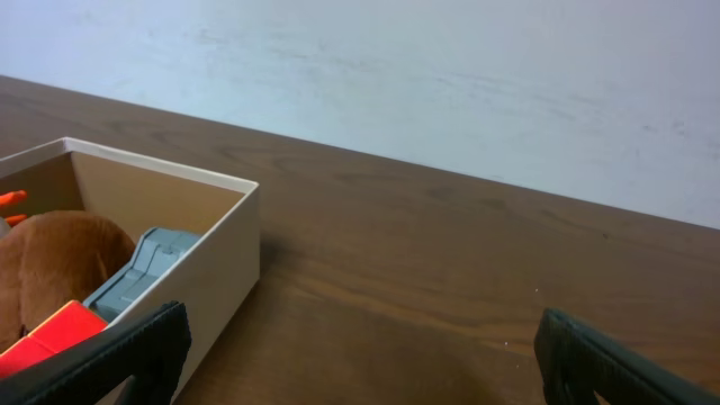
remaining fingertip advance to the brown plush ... 119 mm
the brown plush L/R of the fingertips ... Left
